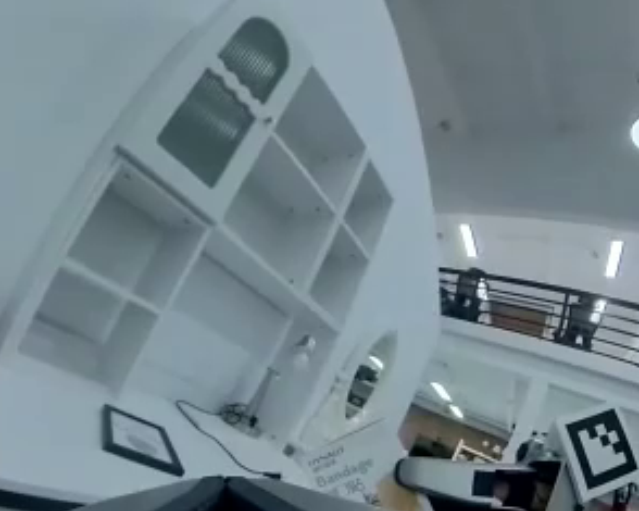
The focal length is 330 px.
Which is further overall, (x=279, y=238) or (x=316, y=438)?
(x=316, y=438)

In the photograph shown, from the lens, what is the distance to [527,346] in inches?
155.79

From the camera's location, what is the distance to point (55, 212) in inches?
26.38

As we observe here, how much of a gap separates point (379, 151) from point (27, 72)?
62.32 inches

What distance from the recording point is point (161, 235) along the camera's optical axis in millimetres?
885

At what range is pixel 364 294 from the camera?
1.34m

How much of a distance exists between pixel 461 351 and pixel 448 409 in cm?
242.7

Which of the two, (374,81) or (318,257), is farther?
(374,81)

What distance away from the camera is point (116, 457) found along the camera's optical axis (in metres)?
0.38

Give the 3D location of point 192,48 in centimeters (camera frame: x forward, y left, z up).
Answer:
(70.1, 27.0, 50.6)

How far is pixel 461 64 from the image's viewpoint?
14.543 ft

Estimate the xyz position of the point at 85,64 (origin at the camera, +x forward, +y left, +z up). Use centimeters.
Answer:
(70.8, 58.9, 56.1)

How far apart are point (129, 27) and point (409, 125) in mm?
1705

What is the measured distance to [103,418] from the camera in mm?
474

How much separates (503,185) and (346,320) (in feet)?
17.18

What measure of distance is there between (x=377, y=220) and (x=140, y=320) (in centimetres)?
103.8

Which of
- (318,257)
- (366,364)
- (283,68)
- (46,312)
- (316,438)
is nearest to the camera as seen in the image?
(46,312)

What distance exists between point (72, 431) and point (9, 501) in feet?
0.49

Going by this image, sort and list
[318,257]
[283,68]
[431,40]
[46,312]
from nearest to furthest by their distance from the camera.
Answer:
[46,312] → [283,68] → [318,257] → [431,40]

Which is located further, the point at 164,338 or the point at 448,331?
the point at 448,331

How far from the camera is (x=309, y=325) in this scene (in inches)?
51.62

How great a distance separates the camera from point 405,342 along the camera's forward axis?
7.562 feet

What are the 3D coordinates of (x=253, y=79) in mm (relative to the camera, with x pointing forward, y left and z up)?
(842, 154, 476)
